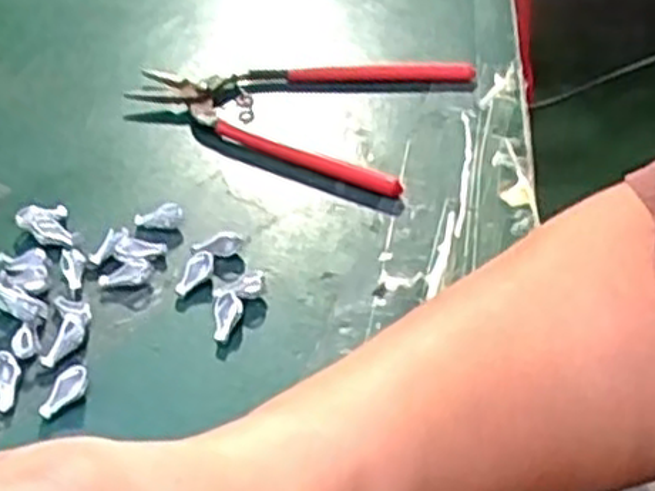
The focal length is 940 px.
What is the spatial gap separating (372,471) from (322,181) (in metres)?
0.214

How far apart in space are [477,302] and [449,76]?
0.755 ft

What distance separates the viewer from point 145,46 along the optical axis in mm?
516

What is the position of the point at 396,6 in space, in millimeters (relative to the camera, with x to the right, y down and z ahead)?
(41, -141, 554)

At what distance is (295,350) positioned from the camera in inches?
13.90

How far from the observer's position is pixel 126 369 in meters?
0.347

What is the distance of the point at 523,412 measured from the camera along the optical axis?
25.6 centimetres

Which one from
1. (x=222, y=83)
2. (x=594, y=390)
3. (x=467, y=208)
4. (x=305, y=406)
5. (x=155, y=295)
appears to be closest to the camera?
(x=305, y=406)

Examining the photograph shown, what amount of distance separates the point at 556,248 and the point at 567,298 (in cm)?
2.6

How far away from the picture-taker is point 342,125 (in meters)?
0.457

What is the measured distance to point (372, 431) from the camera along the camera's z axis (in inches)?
9.10

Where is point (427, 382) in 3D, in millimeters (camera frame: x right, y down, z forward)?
(26, 36, 248)

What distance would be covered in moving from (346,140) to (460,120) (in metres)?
0.060

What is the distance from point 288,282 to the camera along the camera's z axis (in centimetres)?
37.8

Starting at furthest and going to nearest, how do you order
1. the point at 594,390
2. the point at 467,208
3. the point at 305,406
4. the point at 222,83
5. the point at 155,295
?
the point at 222,83, the point at 467,208, the point at 155,295, the point at 594,390, the point at 305,406

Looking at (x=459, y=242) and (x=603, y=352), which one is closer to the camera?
(x=603, y=352)

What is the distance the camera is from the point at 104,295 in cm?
37.2

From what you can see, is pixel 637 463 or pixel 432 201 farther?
pixel 432 201

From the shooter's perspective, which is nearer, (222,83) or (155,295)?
(155,295)

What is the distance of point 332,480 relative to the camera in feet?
0.710

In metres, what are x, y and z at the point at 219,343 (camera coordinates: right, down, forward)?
(-0.040, 0.037, 0.352)

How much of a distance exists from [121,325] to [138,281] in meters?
0.022

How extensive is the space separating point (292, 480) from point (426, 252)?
19.5cm
